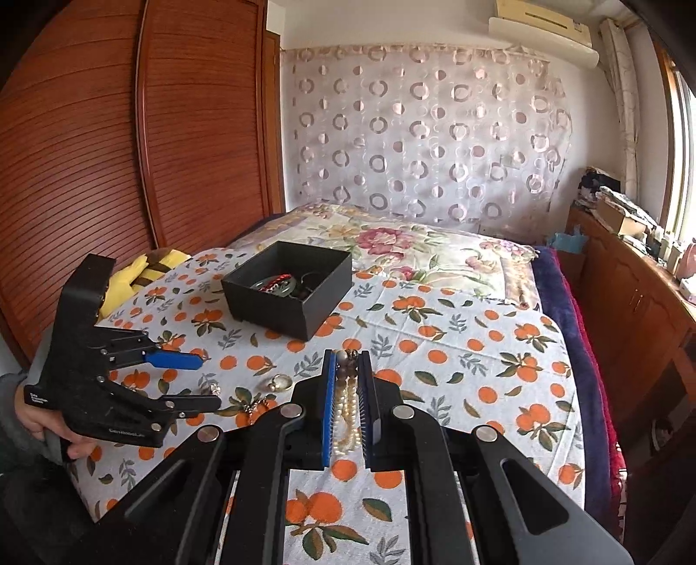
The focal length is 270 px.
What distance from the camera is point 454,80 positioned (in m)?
1.37

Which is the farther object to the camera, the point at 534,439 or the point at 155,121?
the point at 155,121

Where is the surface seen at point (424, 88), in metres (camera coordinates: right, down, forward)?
(0.576, -1.513, 1.492)

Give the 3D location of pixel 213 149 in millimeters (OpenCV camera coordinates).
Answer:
(-592, -642, 961)

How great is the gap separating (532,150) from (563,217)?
57.9 cm

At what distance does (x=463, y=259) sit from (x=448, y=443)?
3.637 ft

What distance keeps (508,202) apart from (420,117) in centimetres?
92.4

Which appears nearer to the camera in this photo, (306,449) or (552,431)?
(306,449)

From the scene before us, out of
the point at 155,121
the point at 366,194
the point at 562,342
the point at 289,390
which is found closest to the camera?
the point at 289,390

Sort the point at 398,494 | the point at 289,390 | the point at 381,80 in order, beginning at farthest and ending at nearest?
the point at 381,80, the point at 289,390, the point at 398,494

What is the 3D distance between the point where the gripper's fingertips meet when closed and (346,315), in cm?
20.8

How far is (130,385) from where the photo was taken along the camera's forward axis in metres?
0.23

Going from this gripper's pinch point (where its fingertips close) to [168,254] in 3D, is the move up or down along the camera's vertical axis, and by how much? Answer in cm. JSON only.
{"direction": "up", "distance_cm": 14.7}

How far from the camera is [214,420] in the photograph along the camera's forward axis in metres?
0.21

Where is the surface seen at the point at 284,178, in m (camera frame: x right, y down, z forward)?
(-0.583, -1.081, 2.310)

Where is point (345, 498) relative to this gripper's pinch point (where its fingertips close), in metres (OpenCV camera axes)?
(-0.002, 0.114, 0.025)

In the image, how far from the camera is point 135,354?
0.18 meters

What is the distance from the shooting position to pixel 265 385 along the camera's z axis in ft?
0.81

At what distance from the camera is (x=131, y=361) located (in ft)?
0.59

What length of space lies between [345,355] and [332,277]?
0.20 metres

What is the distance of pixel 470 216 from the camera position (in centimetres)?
190.0

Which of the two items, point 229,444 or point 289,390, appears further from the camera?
point 289,390

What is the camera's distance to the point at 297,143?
2084 millimetres

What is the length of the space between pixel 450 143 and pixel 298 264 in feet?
6.10

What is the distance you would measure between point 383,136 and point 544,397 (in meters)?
2.09

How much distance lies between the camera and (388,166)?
1.94m

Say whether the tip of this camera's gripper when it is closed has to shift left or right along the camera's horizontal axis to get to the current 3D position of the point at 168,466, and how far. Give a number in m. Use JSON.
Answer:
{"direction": "left", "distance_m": 0.048}
